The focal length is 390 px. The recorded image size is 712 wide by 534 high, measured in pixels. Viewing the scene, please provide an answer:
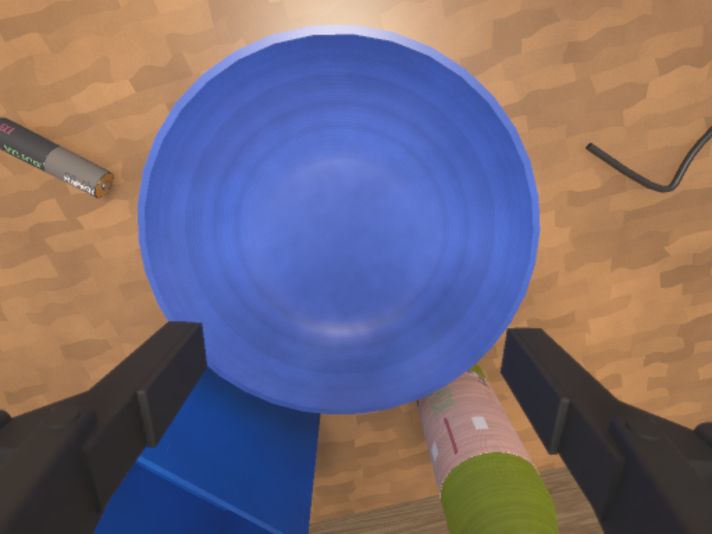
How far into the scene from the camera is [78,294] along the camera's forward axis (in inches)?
8.51

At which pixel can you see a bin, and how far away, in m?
(223, 466), 0.170 m

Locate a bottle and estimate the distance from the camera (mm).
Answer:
[483,462], 159 mm

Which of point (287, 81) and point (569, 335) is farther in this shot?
point (569, 335)

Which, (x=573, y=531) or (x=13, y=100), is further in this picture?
(x=573, y=531)

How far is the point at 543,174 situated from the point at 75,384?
0.290 meters

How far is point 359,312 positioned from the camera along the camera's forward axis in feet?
0.715

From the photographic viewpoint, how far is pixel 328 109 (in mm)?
177

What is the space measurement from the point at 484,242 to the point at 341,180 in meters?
0.077

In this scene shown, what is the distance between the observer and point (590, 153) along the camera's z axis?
0.195 metres

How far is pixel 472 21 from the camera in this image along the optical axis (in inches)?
6.91

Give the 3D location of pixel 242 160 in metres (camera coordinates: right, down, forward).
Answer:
(-0.053, -0.050, 0.184)

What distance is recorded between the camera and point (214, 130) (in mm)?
170

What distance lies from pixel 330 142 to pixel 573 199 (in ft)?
0.421

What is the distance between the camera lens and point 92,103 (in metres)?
0.184

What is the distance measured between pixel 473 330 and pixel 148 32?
0.206m

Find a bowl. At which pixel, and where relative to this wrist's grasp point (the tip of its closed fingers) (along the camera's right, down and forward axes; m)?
[340, 219], offset (-0.008, -0.045, 0.100)

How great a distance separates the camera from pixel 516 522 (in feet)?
0.456

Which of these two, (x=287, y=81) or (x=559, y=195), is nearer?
(x=287, y=81)

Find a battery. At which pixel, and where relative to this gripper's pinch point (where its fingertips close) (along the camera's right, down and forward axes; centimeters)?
(53, 159), offset (-13.8, -7.0, 7.9)

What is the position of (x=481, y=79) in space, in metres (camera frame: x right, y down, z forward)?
(0.059, -0.088, 0.183)
